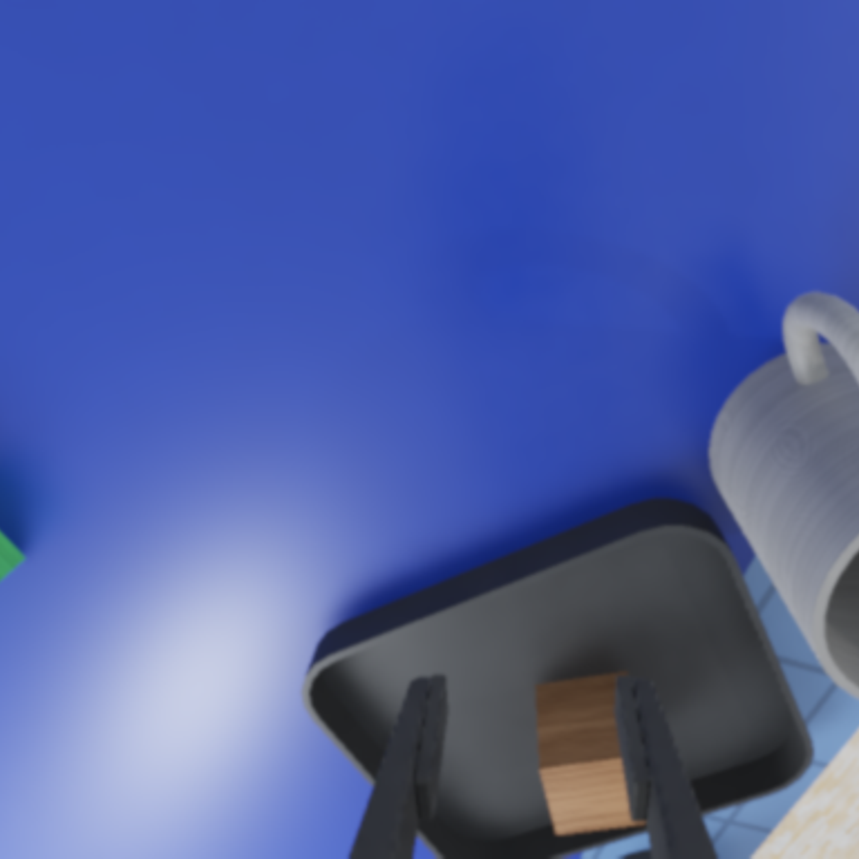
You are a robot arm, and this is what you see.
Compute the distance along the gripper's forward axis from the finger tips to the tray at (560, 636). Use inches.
around 5.4 inches

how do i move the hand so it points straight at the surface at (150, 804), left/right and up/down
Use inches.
7.9 inches to the left / 9.2 inches down

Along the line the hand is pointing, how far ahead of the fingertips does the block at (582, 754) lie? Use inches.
around 3.8 inches

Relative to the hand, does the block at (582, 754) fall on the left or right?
right

